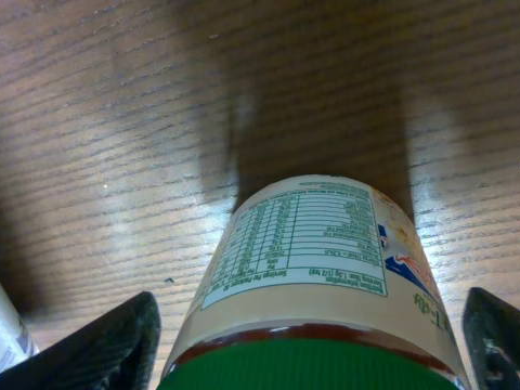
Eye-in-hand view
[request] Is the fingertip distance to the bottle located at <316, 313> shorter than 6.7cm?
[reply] yes
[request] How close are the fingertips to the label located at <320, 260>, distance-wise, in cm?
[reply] 3.0cm away.
